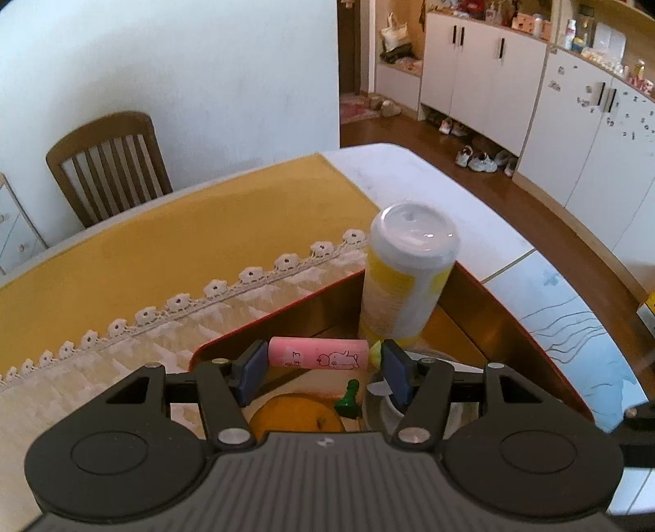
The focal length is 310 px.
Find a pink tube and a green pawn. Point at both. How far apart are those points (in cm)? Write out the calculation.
Pink tube: at (308, 353), depth ≈ 14.5 cm
Green pawn: at (346, 407), depth ≈ 16.7 cm
Gap in the image plane ≈ 4.5 cm
Depth gap = 16.7 − 14.5 = 2.2 cm
Distance = √(gap in the image plane² + depth gap²) = √(4.5² + 2.2²) = 5.0 cm
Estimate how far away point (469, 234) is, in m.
0.303
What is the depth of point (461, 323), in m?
0.214
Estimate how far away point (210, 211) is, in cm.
33.2
